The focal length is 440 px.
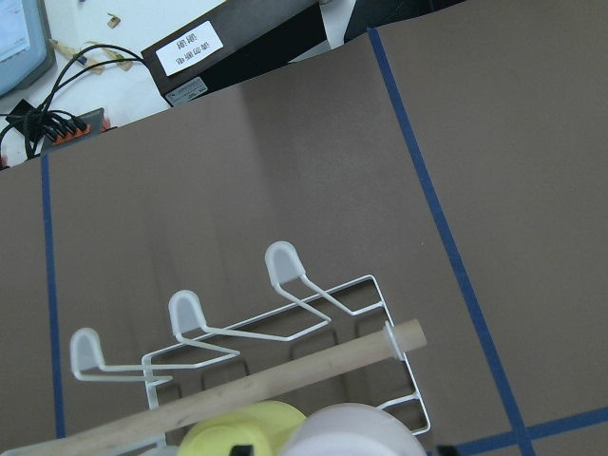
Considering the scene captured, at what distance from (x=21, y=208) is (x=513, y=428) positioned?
1.771 feet

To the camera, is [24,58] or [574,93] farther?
[24,58]

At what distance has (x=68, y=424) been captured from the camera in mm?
417

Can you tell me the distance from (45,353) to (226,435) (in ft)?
1.004

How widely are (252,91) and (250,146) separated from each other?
6.5 centimetres

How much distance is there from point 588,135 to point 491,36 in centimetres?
13.5

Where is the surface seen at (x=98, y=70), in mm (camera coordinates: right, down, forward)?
(-314, -237, 666)

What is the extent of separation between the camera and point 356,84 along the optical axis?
17.80 inches

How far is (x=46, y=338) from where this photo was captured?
447mm

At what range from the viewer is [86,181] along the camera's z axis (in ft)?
1.604

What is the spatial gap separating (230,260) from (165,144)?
0.155 meters

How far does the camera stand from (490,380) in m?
0.354

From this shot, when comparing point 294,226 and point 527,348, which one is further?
point 294,226

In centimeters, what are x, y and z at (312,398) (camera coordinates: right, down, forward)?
(0.6, 14.8, 37.8)

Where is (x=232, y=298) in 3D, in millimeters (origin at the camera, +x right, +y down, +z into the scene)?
(-69, 69, 417)

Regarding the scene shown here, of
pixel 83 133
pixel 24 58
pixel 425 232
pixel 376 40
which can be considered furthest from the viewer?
pixel 24 58

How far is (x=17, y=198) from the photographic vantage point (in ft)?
1.651

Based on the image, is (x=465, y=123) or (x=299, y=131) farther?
(x=299, y=131)

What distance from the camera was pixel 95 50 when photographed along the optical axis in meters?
0.675

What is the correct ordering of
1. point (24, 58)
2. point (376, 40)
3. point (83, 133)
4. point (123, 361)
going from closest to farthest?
point (123, 361) < point (376, 40) < point (83, 133) < point (24, 58)

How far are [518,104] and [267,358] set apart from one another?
331 millimetres

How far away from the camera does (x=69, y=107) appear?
2.157ft

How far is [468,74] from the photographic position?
0.430m
